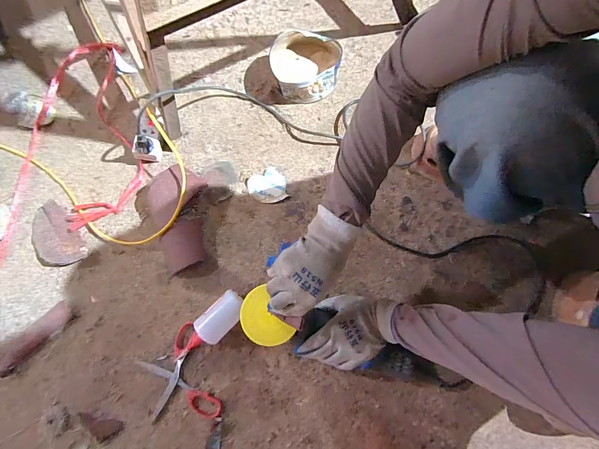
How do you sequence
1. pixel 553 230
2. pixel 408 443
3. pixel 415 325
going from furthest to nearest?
pixel 553 230, pixel 408 443, pixel 415 325

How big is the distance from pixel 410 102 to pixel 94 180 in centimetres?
65.0

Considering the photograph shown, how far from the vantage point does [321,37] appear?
674 millimetres

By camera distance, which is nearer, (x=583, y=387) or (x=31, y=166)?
(x=583, y=387)

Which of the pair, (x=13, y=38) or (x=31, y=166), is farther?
(x=13, y=38)

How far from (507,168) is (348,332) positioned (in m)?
0.316

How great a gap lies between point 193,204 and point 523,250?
0.638 m

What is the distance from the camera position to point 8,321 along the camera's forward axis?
1.937 feet

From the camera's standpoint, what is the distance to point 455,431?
51.0cm

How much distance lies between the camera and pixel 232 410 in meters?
0.536

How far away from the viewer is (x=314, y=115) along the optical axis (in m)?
0.679

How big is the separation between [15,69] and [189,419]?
895 mm

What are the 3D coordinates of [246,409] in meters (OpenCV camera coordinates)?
(-0.092, 0.320, 0.536)

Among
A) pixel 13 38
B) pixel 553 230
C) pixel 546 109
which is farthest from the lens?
pixel 13 38

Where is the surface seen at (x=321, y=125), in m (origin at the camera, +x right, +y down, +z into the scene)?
(0.047, -0.214, 0.670)

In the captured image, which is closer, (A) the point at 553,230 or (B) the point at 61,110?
(A) the point at 553,230

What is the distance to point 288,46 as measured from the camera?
711 mm

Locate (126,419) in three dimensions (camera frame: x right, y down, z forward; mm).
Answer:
(-300, 339, 538)

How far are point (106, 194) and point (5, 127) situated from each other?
0.996 ft

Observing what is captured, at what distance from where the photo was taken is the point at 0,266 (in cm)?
61.8

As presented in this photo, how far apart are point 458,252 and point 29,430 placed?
0.827 metres

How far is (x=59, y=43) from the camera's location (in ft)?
2.510

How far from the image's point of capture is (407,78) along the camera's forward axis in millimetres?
305
